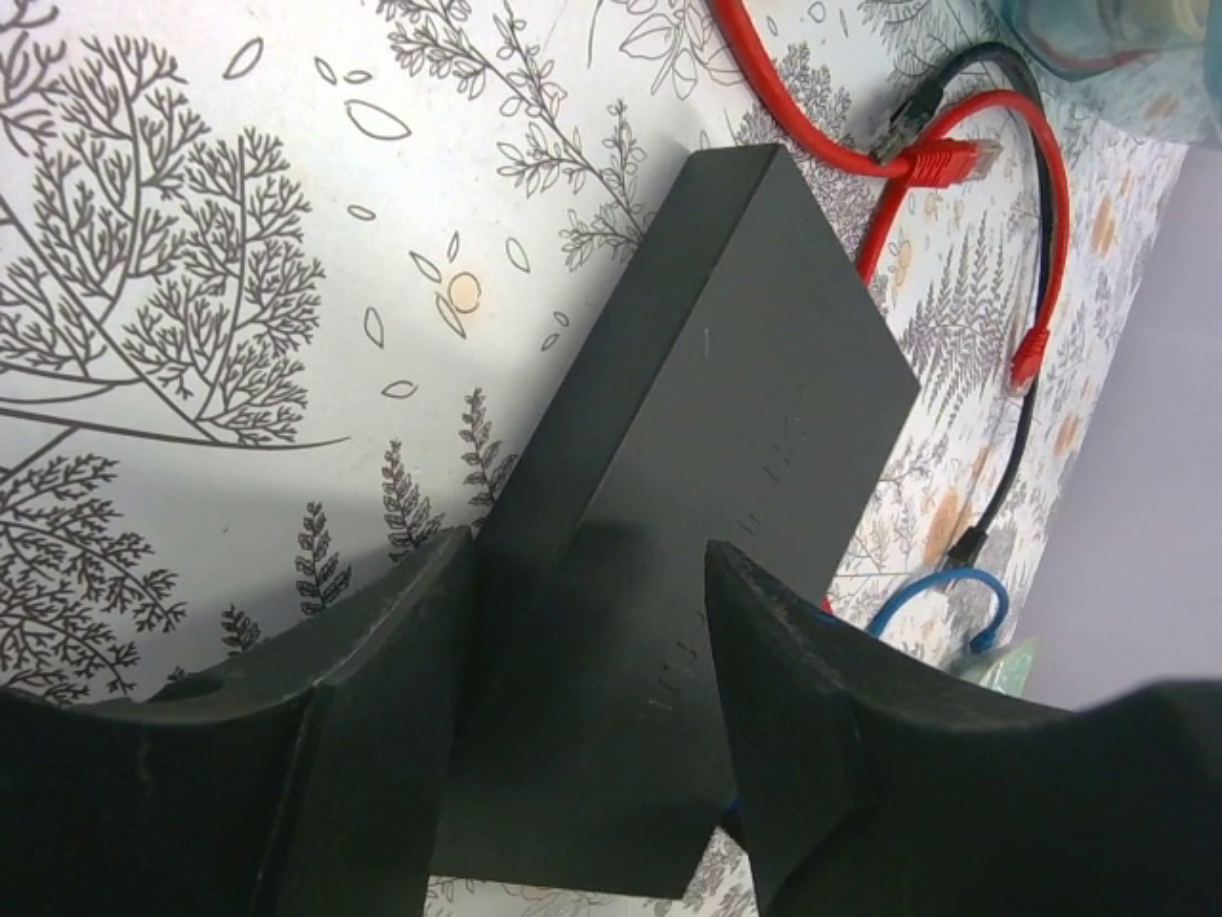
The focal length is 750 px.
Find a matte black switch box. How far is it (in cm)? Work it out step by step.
Location: (736, 396)
Edges: (508, 880), (816, 206)
Size in pixels = sqrt((816 - 508)^2 + (880 - 206)^2) = 741 px
Real size: about 15.8 cm
Depth = focal length * real size / size in pixels = 750 * 15.8 / 741 = 16.0 cm
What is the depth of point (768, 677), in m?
0.09
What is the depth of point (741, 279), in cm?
15.5
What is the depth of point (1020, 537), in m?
0.60
